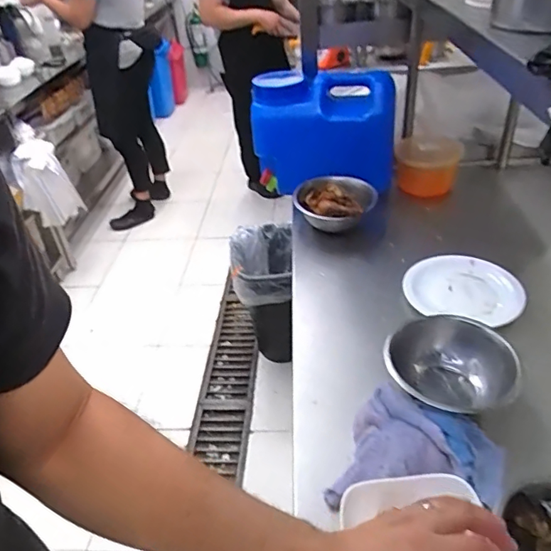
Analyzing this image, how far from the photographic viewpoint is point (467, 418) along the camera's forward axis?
0.59m

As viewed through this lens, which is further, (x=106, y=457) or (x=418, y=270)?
(x=418, y=270)

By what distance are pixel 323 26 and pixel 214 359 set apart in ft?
4.40

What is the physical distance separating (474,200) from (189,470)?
0.85m

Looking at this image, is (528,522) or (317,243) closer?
(528,522)

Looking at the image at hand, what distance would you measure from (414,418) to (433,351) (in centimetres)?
13.9

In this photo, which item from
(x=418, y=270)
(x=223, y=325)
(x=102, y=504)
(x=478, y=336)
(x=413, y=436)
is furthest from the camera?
(x=223, y=325)

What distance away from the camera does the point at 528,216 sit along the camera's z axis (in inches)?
40.86

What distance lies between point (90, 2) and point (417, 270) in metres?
1.97

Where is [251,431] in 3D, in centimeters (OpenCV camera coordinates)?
(-8.3, 53.4, 167.8)

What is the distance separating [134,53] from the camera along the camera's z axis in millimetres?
2151

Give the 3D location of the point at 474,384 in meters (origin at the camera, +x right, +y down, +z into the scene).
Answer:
(0.272, 0.149, 0.670)

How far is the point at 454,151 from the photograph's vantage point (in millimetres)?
1062

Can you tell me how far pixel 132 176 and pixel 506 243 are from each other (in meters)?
2.13

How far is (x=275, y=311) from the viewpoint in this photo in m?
1.89

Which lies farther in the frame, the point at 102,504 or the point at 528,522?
the point at 528,522

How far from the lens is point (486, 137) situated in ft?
3.68

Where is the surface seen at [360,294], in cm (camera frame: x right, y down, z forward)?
(15.8, 3.4, 90.9)

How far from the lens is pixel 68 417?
40.1cm

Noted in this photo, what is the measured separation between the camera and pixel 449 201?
105.7 centimetres

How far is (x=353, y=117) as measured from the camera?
3.163ft

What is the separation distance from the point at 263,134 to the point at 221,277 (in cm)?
134.1

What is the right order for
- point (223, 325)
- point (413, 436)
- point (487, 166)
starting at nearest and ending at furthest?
1. point (413, 436)
2. point (487, 166)
3. point (223, 325)
